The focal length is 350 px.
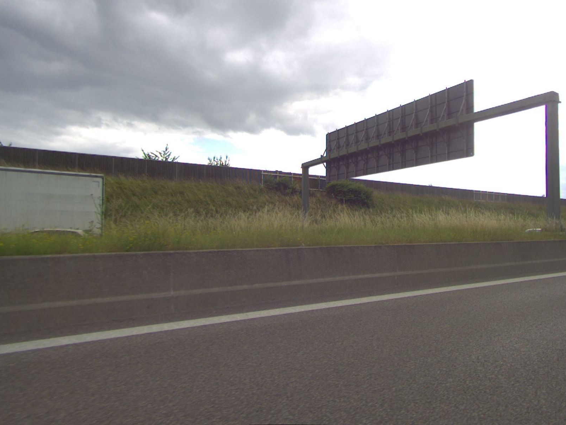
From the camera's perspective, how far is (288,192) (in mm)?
40779

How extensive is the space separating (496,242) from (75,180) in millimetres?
17171

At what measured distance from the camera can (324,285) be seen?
6.89 metres

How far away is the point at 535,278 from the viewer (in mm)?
8751

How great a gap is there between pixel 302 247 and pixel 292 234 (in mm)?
771

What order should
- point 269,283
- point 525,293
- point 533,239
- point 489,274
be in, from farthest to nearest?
point 533,239, point 489,274, point 525,293, point 269,283

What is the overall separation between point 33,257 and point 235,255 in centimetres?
285

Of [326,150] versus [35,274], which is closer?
[35,274]

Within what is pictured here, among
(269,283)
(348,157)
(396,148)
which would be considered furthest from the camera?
(348,157)

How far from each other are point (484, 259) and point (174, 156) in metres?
39.2

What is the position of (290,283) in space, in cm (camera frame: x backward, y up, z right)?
(-649, -127, 15)

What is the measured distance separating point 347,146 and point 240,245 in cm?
2298

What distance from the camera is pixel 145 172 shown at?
3557 cm

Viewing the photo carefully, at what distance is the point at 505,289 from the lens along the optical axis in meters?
7.33

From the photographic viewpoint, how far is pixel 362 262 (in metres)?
7.45

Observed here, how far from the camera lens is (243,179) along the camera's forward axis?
39572mm

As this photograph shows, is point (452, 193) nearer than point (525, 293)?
No

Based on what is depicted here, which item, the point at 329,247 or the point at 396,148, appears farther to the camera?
the point at 396,148

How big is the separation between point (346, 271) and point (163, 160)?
32923 millimetres

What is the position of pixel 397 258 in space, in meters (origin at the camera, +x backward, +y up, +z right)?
(-7.95, -1.02, 2.63)

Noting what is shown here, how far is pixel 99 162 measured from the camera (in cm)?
3358

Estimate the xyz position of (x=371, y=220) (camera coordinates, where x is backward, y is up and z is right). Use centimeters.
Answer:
(-1045, -23, 269)

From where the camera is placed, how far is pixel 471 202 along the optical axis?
58.3m
